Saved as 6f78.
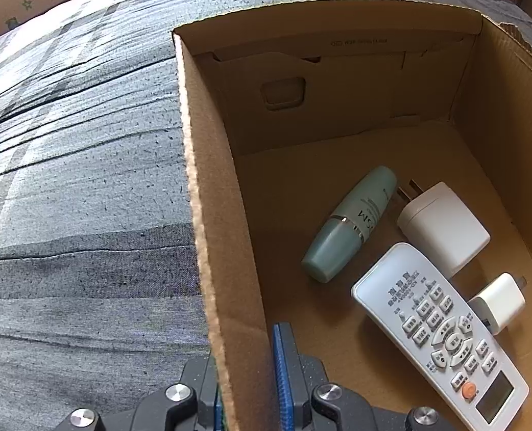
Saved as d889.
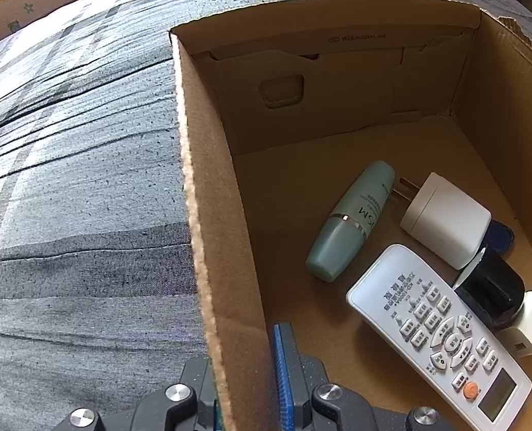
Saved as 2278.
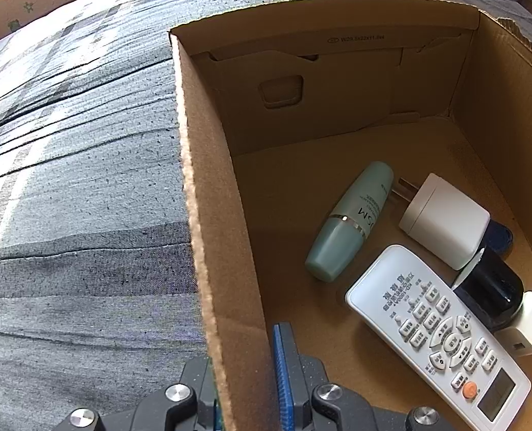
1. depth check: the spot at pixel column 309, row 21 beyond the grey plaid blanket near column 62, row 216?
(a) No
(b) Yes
(a)
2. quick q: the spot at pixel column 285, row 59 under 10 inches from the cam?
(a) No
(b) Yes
(b)
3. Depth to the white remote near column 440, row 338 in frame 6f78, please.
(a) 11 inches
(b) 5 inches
(b)
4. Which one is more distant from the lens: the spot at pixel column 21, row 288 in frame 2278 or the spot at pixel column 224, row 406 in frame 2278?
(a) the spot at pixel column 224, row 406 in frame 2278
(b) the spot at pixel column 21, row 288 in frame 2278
(b)
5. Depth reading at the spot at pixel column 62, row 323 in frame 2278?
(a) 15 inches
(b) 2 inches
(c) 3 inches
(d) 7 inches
(d)
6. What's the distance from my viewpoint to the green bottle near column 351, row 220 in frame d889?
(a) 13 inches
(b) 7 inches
(b)
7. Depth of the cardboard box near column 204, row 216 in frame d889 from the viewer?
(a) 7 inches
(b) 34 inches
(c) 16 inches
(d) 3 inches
(d)
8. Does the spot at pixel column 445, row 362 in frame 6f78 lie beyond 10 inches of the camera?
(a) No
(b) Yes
(a)
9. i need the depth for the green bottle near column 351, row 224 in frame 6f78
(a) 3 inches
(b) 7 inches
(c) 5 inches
(b)
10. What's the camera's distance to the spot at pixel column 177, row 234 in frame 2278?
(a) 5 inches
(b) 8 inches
(b)
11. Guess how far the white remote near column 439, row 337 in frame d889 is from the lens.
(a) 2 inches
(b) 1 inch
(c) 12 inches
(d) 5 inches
(d)
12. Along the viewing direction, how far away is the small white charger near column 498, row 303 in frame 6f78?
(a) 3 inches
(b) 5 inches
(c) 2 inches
(b)
